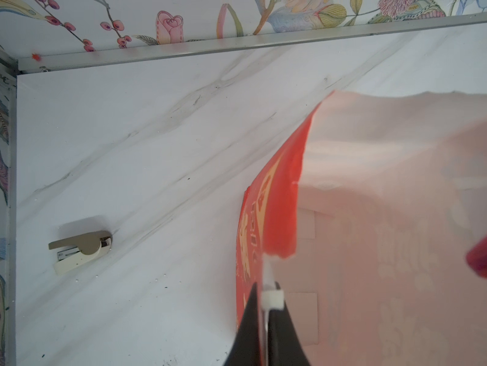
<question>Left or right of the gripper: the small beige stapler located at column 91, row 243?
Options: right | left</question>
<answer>left</answer>
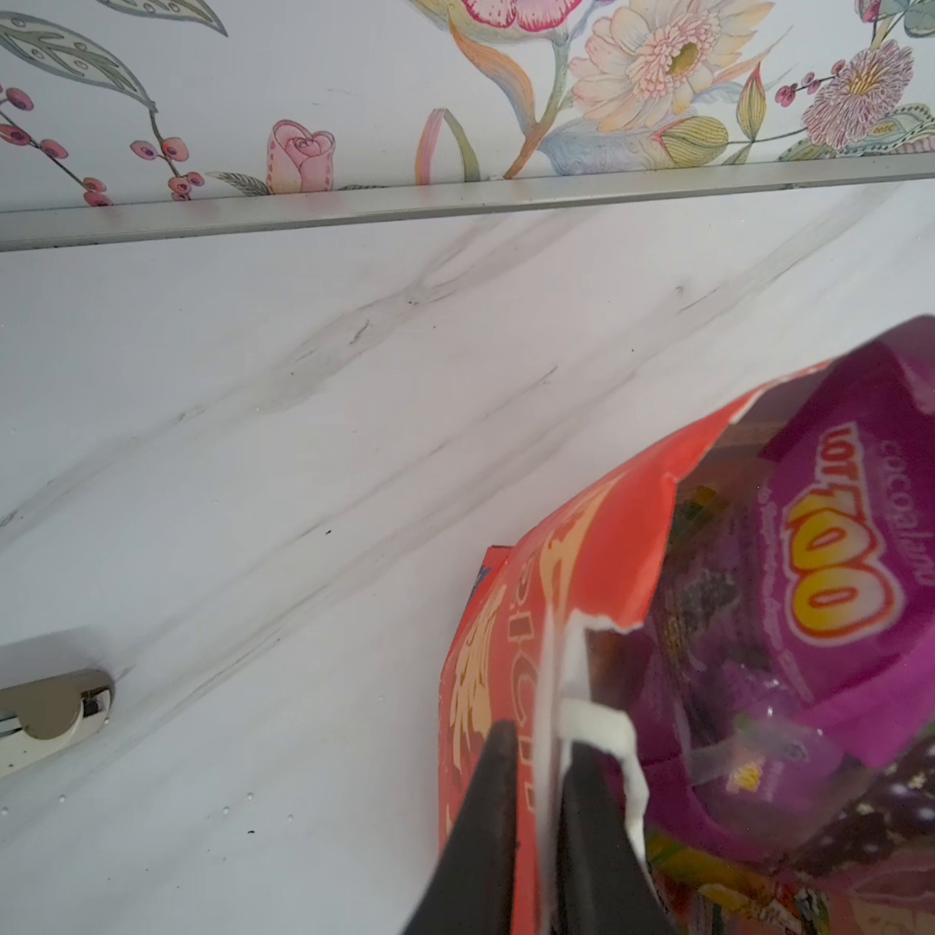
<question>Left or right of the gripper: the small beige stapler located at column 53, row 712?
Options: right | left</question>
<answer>left</answer>
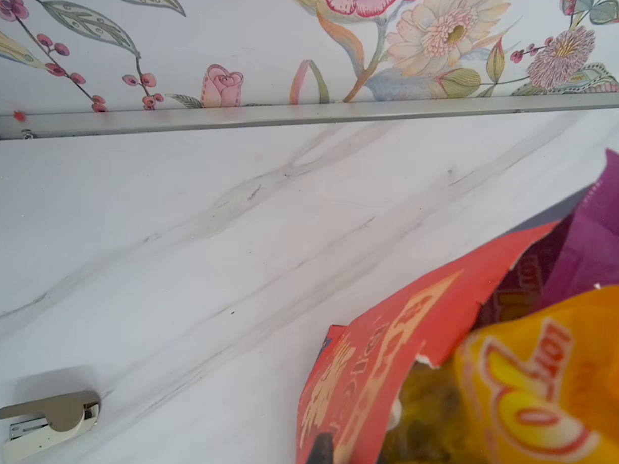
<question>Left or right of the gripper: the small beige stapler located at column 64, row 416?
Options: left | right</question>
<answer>left</answer>
